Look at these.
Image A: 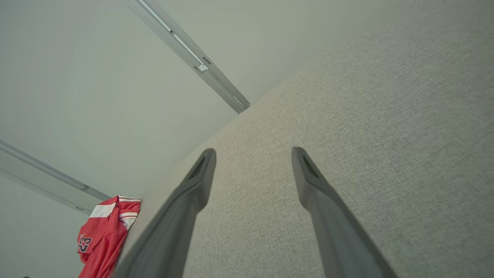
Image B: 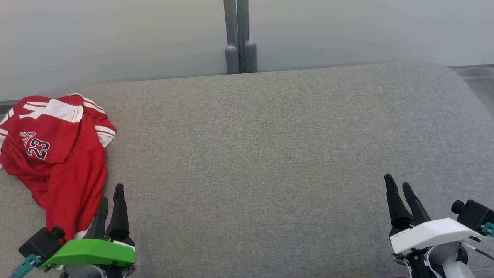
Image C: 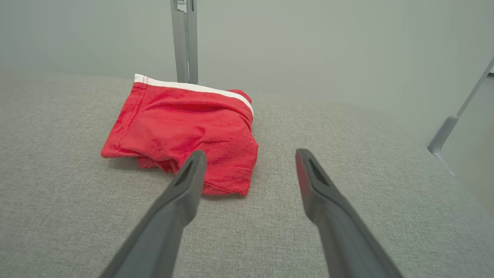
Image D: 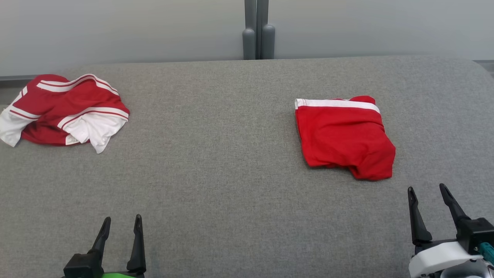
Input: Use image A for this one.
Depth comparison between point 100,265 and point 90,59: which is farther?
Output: point 90,59
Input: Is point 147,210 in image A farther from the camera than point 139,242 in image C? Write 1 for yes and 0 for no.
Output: 1
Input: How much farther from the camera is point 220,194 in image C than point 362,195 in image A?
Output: 42 mm
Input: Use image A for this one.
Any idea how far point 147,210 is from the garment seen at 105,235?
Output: 108 mm
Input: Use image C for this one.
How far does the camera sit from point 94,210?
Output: 201 mm
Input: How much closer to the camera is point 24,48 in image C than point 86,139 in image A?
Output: 165 mm
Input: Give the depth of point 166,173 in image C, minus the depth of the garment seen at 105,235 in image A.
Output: -214 mm
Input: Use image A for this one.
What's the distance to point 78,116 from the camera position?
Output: 825 mm
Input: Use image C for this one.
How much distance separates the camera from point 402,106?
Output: 808 mm
